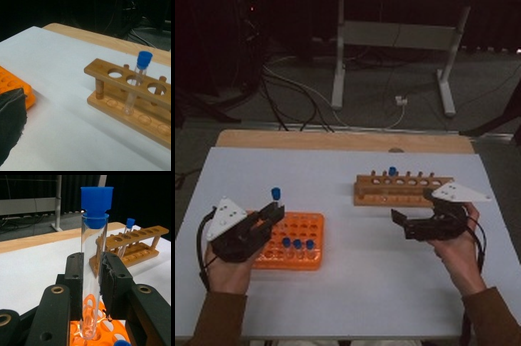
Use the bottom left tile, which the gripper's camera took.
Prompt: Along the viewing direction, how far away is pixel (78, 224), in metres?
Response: Approximately 2.246 m.

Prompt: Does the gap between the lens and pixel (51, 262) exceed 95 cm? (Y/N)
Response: N

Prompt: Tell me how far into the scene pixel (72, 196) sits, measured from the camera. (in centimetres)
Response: Approximately 241.0 cm.

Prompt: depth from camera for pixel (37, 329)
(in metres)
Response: It's roughly 0.050 m from the lens.

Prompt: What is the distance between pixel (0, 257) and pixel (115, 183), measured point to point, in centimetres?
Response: Approximately 132.5 cm.

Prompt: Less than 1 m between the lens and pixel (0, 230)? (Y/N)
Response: N

